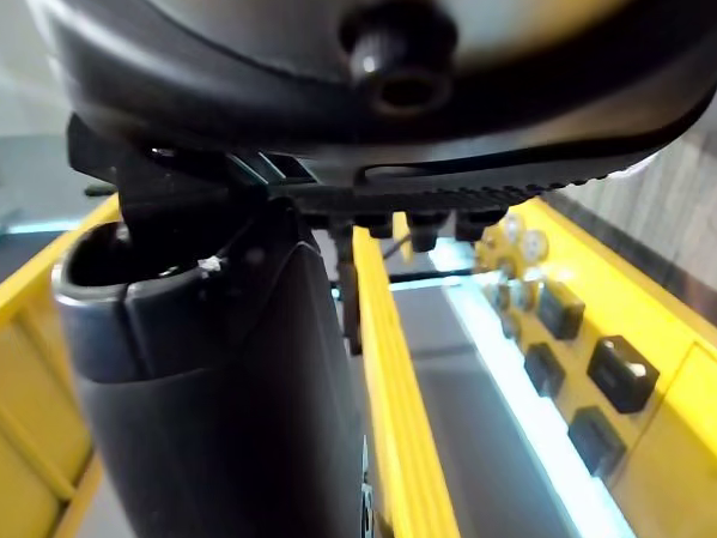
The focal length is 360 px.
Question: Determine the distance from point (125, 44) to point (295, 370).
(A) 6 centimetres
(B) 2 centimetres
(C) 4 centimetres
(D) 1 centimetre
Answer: A

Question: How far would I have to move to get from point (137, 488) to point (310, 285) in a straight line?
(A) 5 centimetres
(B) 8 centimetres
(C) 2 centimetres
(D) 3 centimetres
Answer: A

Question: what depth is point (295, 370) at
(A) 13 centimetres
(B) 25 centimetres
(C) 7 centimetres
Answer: C

